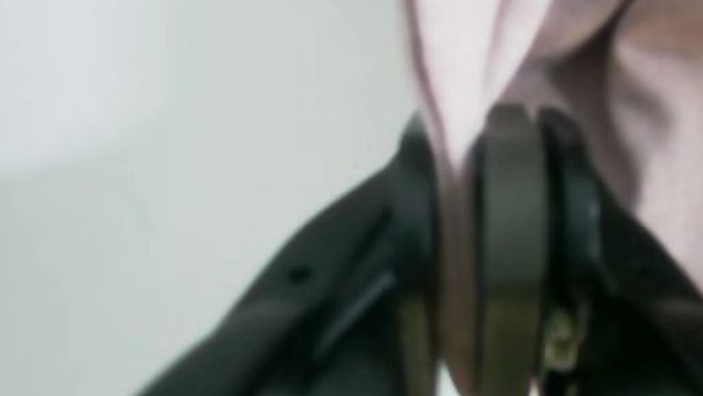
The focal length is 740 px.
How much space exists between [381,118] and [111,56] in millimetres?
59

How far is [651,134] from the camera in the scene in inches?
4.86

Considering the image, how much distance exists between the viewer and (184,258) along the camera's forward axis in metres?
0.183

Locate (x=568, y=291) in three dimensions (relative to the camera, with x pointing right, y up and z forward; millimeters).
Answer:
(26, -11, 86)

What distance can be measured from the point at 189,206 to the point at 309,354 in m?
0.106

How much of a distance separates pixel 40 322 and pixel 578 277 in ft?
0.551

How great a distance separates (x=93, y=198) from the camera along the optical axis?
0.607 ft

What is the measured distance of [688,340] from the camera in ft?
0.224

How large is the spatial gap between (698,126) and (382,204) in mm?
62

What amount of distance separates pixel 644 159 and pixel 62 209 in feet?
0.445

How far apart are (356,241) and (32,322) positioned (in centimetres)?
15.1

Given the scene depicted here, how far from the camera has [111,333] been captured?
204mm

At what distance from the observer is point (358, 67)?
14.3cm

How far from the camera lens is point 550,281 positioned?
88mm

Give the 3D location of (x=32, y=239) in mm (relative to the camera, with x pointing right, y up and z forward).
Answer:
(-76, -10, 199)

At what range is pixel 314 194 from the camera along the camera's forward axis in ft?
0.529

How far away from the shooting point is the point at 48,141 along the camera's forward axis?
181 mm

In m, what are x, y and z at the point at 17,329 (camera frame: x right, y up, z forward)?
(-0.087, -0.035, 0.216)
